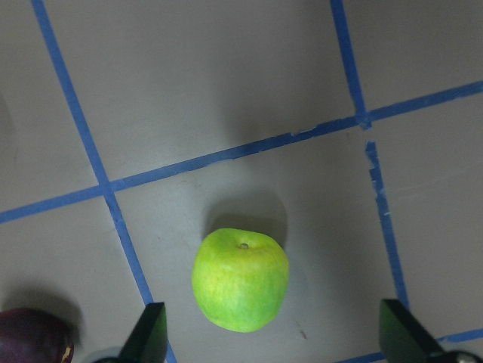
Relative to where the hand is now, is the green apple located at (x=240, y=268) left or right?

Easy: left.

